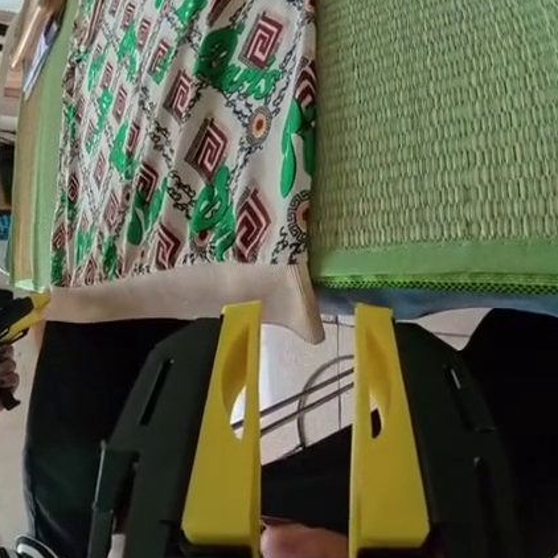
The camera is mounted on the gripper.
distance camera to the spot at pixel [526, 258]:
4.7 in
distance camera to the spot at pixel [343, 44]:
7.1 in
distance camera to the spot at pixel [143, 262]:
12.4 in
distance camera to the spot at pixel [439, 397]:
3.1 in
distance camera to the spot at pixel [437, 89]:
5.7 in
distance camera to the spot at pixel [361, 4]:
6.7 in
